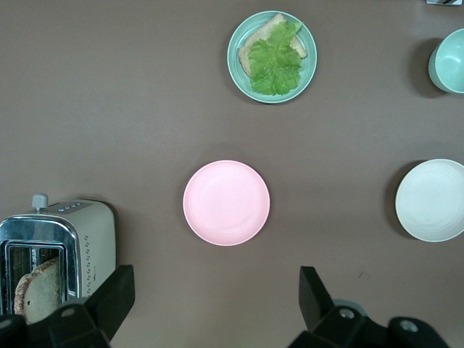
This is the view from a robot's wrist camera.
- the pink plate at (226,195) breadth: 197 millimetres.
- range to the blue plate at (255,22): 622 millimetres.
